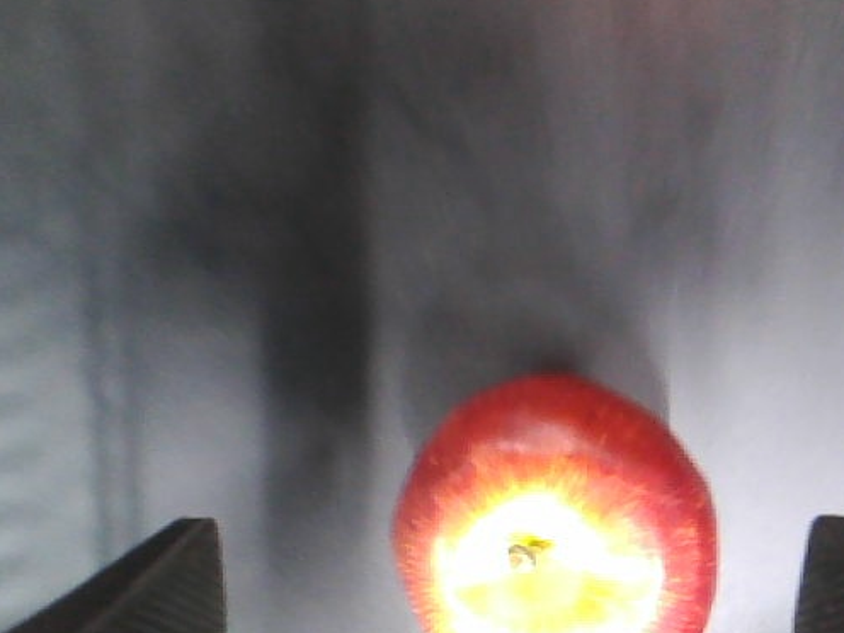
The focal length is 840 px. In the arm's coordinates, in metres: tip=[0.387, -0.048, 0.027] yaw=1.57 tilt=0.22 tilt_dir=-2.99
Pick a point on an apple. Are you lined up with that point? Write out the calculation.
Apple: at (552, 536)
Where the gripper would land: (528, 487)
Gap right in the picture ~ 0.005 m
Gap up in the picture ~ -0.010 m
Picture right, in the arm's axes = (cos(yaw), sin(yaw)) = (cos(1.57), sin(1.57)) = (0.001, 1.000)
Picture up, in the arm's axes = (-sin(yaw), cos(yaw)) = (-1.000, 0.001)
Move = gap right * picture right + gap up * picture up = 0.005 * (0.001, 1.000) + (-0.010) * (-1.000, 0.001) = (0.010, 0.005) m
Target = tip + move = (0.387, -0.048) + (0.010, 0.005) = (0.397, -0.043) m
Distance to move = sqrt(0.010**2 + 0.005**2) = 0.011 m
Lined up (within 0.02 m)? 0.011 < 0.02, so yes
